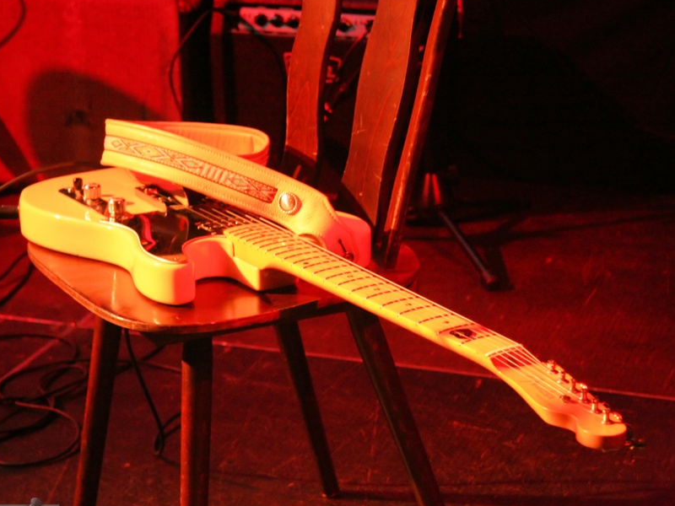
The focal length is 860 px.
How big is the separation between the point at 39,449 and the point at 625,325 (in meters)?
1.23

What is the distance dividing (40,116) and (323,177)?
882 millimetres

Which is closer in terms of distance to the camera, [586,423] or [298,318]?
[586,423]

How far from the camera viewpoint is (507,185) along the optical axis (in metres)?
2.87

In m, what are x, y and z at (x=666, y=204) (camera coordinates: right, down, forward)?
(1.01, -0.15, 2.70)

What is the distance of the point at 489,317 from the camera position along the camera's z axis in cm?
191

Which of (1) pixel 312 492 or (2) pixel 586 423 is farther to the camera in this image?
(1) pixel 312 492

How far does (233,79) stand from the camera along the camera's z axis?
2.64 m

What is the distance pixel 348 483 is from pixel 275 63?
1579mm

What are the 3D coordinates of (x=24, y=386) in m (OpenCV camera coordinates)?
(-0.57, 0.25, 1.56)

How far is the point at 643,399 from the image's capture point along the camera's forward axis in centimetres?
157

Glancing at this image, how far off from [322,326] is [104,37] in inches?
46.9

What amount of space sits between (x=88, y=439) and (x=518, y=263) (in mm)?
1453

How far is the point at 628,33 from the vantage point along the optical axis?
2.65 meters

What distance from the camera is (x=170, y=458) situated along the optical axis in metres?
1.36

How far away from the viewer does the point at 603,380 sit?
164 centimetres

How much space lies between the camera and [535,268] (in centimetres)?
220

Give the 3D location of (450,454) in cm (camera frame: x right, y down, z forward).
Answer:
(18, 32, 139)

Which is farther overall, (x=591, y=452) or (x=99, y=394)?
(x=591, y=452)

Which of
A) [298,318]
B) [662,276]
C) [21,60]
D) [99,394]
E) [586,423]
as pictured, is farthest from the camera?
[21,60]

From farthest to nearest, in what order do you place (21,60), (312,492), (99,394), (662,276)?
(21,60) > (662,276) > (312,492) > (99,394)

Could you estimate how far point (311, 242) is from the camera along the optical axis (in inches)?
32.9

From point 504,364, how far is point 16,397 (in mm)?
1144
